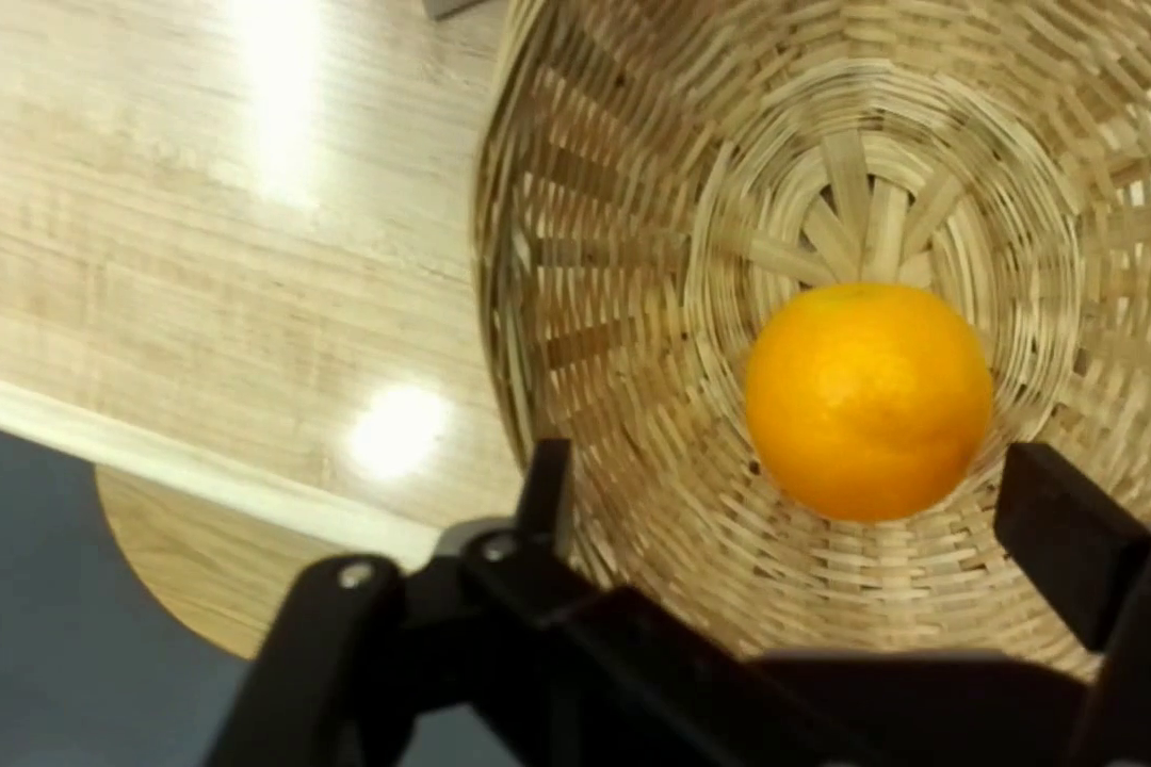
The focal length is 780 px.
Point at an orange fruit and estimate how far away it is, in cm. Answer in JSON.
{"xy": [869, 405], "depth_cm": 16.1}
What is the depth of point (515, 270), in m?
0.17
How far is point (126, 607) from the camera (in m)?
1.53
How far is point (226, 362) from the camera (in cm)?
24.6
